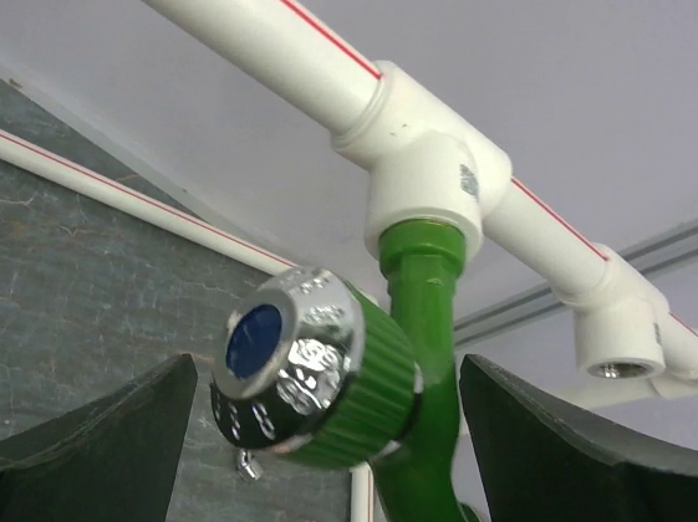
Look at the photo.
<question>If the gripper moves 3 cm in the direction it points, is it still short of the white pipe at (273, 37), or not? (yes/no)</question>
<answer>yes</answer>
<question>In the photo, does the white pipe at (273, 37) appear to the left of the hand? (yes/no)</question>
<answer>yes</answer>
